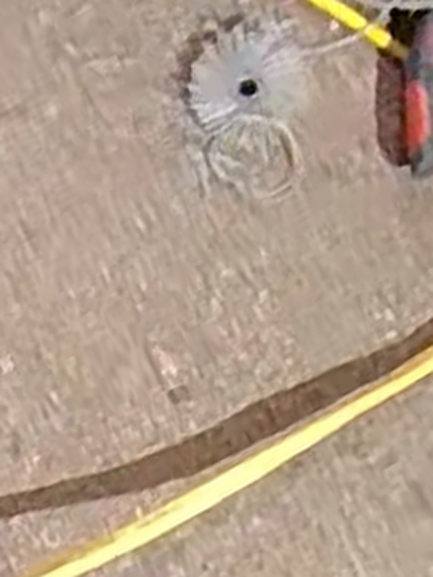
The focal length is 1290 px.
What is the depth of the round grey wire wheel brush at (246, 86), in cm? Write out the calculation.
Opposite edges: (186, 82), (308, 82)
Physical size across the line of sight: about 5.1 cm
Size in pixels = 308 - 186 = 122 px
Depth = focal length * physical size / size in pixels = 1290 * 5.1 / 122 = 53.9 cm
